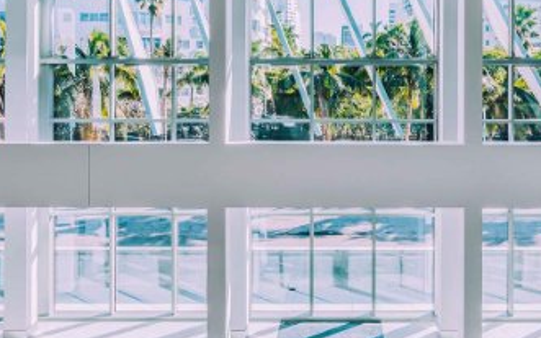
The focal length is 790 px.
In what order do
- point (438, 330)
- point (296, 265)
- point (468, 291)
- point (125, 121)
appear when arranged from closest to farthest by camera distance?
point (468, 291), point (438, 330), point (125, 121), point (296, 265)

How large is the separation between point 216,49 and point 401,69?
6.56 metres

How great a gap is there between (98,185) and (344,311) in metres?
6.29

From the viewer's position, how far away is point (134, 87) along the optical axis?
17.4 m

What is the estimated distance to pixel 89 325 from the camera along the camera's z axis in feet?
48.9

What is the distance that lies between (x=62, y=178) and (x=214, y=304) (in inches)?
108

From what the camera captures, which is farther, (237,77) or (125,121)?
(125,121)

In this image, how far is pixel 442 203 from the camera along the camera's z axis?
35.3 feet

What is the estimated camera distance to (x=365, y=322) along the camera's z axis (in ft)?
48.7

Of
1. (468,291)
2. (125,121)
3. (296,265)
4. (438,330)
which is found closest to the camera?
(468,291)

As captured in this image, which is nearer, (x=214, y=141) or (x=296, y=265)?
(x=214, y=141)

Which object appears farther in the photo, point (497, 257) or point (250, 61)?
point (497, 257)

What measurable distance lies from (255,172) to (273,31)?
20.7ft

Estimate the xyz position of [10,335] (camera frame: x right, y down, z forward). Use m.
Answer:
(-4.47, 2.89, 14.00)

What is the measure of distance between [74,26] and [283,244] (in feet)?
32.1

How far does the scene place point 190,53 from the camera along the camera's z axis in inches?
695

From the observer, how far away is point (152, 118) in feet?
53.7

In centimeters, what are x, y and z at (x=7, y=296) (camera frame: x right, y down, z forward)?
(-454, 222, 1408)

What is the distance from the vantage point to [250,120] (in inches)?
595

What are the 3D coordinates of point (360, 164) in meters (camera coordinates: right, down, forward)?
(1.25, -0.07, 10.88)

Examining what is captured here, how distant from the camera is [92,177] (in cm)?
1119

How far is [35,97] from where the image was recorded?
47.5 ft

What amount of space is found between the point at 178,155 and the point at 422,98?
23.7 ft
